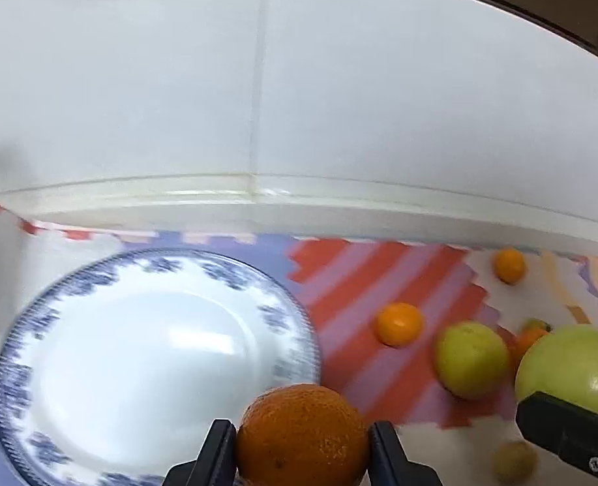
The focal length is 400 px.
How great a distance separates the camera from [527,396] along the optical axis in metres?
0.120

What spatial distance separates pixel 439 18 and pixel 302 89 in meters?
0.126

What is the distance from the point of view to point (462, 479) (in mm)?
186

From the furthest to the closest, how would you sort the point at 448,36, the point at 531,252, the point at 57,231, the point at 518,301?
1. the point at 531,252
2. the point at 518,301
3. the point at 57,231
4. the point at 448,36

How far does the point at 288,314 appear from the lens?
272 millimetres

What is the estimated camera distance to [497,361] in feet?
0.721

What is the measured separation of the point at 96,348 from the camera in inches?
9.39

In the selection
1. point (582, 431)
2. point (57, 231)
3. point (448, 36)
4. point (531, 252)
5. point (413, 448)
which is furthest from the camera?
point (531, 252)

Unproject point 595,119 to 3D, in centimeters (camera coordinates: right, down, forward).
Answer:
(30.0, -14.9, 32.1)

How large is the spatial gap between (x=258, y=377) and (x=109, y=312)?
12.4 centimetres

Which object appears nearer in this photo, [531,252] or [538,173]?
[538,173]

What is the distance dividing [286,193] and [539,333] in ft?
0.773

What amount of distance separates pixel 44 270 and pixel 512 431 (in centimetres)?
37.3

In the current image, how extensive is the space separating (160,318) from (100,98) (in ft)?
0.607

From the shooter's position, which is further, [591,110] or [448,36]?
[591,110]

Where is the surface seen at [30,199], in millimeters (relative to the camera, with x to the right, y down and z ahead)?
(-247, -53, 313)

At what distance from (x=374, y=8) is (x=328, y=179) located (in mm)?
156

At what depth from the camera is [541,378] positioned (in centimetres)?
12.6

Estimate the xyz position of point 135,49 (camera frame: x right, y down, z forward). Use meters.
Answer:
(-0.122, -0.156, 0.266)

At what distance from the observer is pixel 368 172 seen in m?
0.349

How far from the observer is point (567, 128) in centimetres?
32.9

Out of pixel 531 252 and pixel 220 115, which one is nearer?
pixel 220 115

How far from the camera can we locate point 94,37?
0.253 metres
